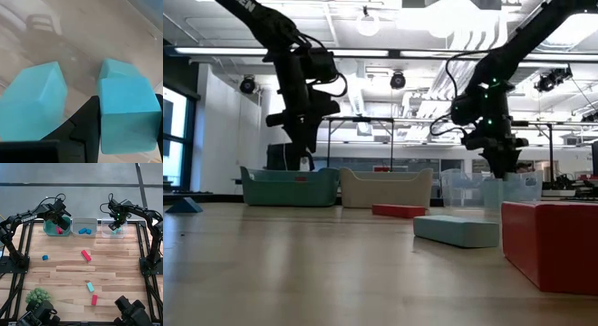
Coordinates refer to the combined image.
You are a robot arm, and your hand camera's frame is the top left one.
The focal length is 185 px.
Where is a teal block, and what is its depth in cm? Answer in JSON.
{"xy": [128, 113], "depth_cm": 8.3}
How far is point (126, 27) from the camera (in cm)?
15.4
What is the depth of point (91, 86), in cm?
17.4
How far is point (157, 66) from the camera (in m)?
0.17
